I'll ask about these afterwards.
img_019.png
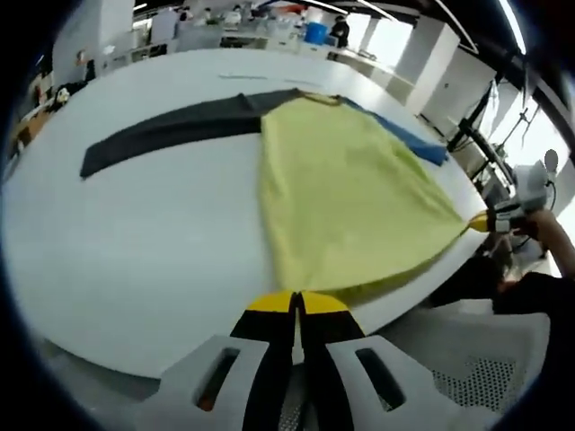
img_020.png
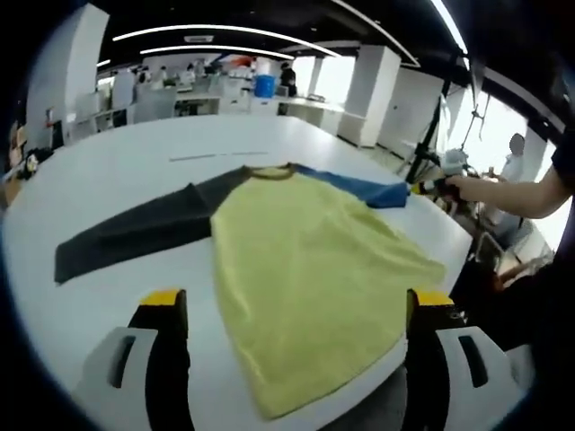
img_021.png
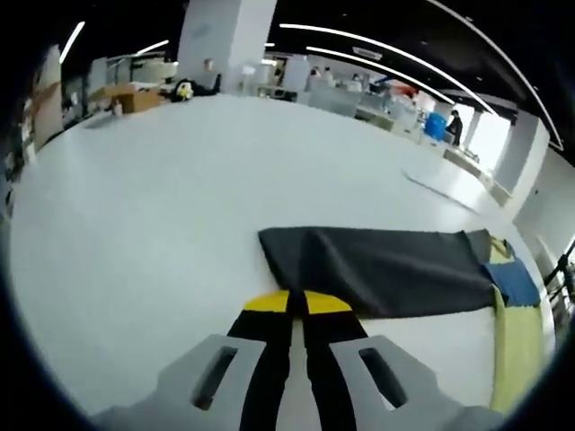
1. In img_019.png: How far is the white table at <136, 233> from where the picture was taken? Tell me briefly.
Around 13.8 centimeters.
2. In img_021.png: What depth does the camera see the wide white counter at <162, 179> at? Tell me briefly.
It's roughly 20.5 centimeters from the lens.
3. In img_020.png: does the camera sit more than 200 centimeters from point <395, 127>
yes
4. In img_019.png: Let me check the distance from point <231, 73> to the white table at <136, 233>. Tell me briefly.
Around 48.6 centimeters.
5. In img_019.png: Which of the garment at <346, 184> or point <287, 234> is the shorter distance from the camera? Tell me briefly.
Point <287, 234> is nearer.
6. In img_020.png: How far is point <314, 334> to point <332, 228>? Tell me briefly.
roughly 18.2 centimeters
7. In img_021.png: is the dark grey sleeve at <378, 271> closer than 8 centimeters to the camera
no
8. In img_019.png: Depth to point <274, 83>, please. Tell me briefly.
40.2 centimeters.
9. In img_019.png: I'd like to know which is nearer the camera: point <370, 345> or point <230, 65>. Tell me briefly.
Point <370, 345>, by the look of it.
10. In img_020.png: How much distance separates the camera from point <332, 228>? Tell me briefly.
About 31.7 centimeters from the camera.
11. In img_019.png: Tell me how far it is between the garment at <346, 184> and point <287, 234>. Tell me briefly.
Around 10.7 centimeters.
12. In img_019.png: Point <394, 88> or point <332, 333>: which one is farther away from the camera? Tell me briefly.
Point <394, 88> is the farther one.
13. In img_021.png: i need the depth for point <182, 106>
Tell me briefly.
I'd say 57.6 centimeters.
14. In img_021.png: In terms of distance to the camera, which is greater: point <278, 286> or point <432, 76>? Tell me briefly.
Probably point <432, 76>.
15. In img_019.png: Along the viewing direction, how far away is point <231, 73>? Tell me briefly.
40.5 centimeters or so.
